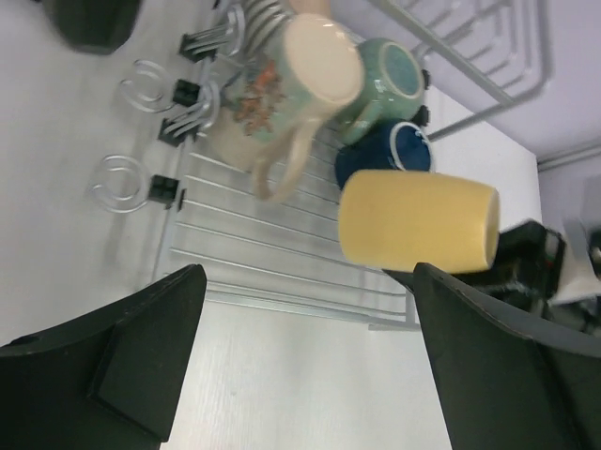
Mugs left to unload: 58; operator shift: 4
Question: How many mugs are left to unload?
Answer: There are 58 mugs left to unload.

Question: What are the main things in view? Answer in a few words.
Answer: Mugs, wire rack, black gripper fingers

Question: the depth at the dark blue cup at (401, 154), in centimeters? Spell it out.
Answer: Thirty-nine centimetres.

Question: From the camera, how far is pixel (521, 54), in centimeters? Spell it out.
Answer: Sixty centimetres.

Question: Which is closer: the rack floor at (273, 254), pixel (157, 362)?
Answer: Pixel (157, 362).

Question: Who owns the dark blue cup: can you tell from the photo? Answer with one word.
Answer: Unknown

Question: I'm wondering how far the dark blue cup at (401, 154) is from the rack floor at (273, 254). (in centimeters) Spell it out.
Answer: Eighteen centimetres.

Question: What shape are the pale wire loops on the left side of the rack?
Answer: The wire loops are round, like rings.

